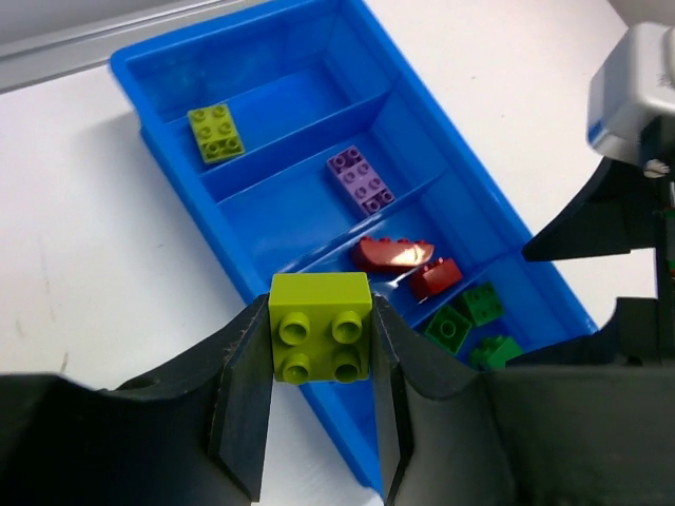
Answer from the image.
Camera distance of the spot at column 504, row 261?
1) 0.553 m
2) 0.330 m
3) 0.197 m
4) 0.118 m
2
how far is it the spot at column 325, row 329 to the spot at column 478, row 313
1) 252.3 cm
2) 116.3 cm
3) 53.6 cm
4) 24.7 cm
4
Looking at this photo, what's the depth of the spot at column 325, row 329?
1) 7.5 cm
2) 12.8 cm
2
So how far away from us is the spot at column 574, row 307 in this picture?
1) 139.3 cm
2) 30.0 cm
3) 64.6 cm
2
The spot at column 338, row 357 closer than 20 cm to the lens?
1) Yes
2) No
1
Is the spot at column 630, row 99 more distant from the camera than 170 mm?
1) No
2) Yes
1
